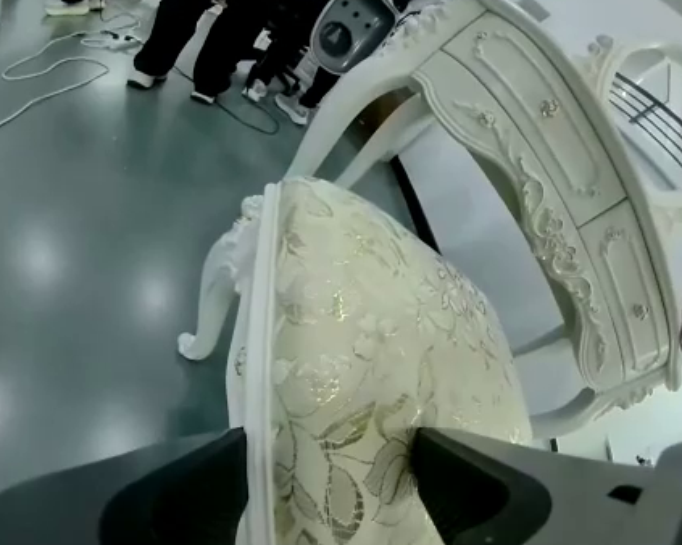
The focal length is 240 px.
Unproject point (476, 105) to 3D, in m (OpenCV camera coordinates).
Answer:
(0.223, -0.289, 0.347)

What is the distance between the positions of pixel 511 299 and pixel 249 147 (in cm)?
150.5

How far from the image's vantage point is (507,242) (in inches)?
52.62

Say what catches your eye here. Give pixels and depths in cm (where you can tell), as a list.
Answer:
- dressing table (536,173): 35.1 cm
- stool (358,368)

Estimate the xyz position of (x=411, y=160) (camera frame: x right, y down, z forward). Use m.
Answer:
(0.637, -1.036, 2.122)

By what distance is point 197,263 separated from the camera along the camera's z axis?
53.8cm

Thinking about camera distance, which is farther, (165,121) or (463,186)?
(463,186)

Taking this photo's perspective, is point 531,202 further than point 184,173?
No

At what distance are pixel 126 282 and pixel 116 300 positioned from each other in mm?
44

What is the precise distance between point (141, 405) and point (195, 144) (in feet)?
2.632

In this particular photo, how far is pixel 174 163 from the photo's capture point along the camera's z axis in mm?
635

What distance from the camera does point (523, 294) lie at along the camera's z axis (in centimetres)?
118.0

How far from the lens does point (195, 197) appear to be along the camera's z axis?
0.627 metres

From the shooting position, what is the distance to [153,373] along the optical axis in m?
0.365

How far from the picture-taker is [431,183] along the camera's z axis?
189.2 cm

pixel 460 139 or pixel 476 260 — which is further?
pixel 476 260

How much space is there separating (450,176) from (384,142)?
1.277m

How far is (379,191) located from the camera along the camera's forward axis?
5.497 ft
